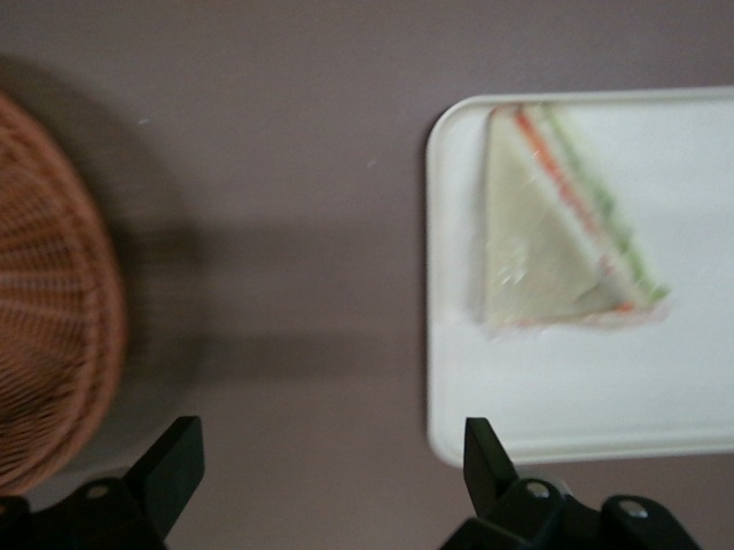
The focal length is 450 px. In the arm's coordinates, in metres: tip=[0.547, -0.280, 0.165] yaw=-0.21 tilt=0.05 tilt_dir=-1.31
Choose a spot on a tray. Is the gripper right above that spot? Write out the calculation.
Tray: at (572, 391)
Going straight down, the gripper lands at: (346, 307)
Gap right in the picture ~ 0.171 m
Gap up in the picture ~ -0.069 m
Picture right, in the arm's axes = (cos(yaw), sin(yaw)) = (cos(-0.21), sin(-0.21)) = (0.978, -0.208)
Picture up, in the arm's axes = (-sin(yaw), cos(yaw)) = (0.208, 0.978)
Move = gap right * picture right + gap up * picture up = 0.171 * (0.978, -0.208) + (-0.069) * (0.208, 0.978) = (0.153, -0.103) m
New position = tip + move = (0.547, -0.280) + (0.153, -0.103) = (0.700, -0.383) m
Distance to move = sqrt(0.153**2 + (-0.103)**2) = 0.184 m
Lined up (within 0.02 m)? 0.184 >= 0.02, so no
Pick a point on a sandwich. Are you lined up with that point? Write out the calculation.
Sandwich: at (562, 229)
Going straight down, the gripper lands at: (346, 307)
Gap right in the picture ~ 0.151 m
Gap up in the picture ~ 0.055 m
Picture right, in the arm's axes = (cos(yaw), sin(yaw)) = (cos(-0.21), sin(-0.21)) = (0.978, -0.208)
Picture up, in the arm's axes = (-sin(yaw), cos(yaw)) = (0.208, 0.978)
Move = gap right * picture right + gap up * picture up = 0.151 * (0.978, -0.208) + 0.055 * (0.208, 0.978) = (0.159, 0.022) m
New position = tip + move = (0.547, -0.280) + (0.159, 0.022) = (0.706, -0.258) m
Distance to move = sqrt(0.159**2 + 0.022**2) = 0.161 m
Lined up (within 0.02 m)? 0.161 >= 0.02, so no
